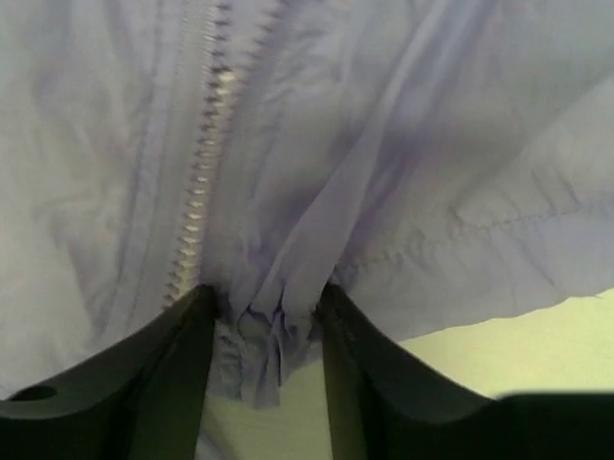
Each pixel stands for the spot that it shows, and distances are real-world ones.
Q1. Length of the straight line joining the point at <213, 187> and the point at <406, 377>?
A1. Approximately 6.8 cm.

Q2. Length of the straight line joining the point at <592, 138> and the point at <64, 105>?
A2. Approximately 12.4 cm.

Q3. Length of the straight line joining the point at <407, 237> and the point at <127, 437>?
A3. Approximately 8.8 cm.

